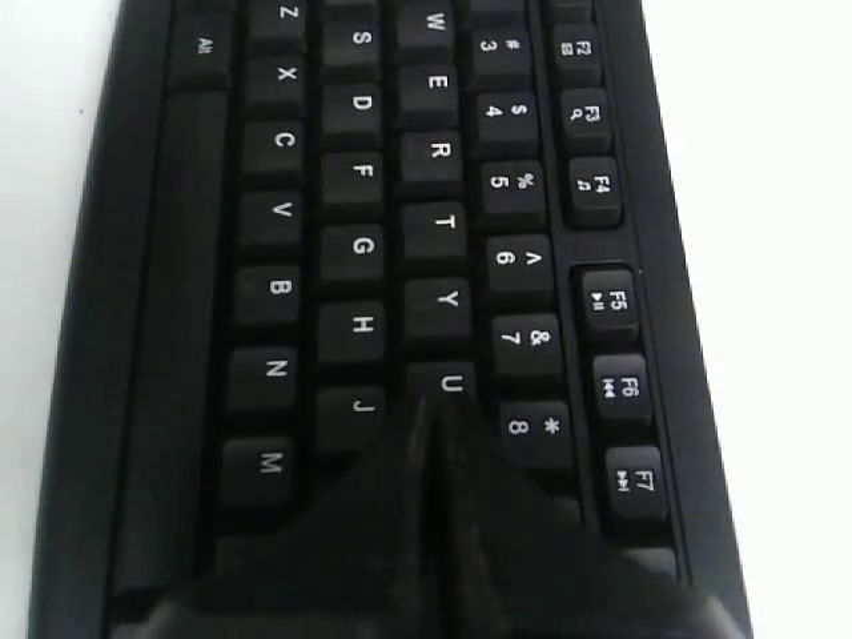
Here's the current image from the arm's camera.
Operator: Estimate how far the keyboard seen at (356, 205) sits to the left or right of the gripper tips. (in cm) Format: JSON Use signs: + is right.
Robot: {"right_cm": -1.7}
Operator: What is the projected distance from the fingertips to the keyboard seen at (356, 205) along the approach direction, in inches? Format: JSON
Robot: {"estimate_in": 2.0}
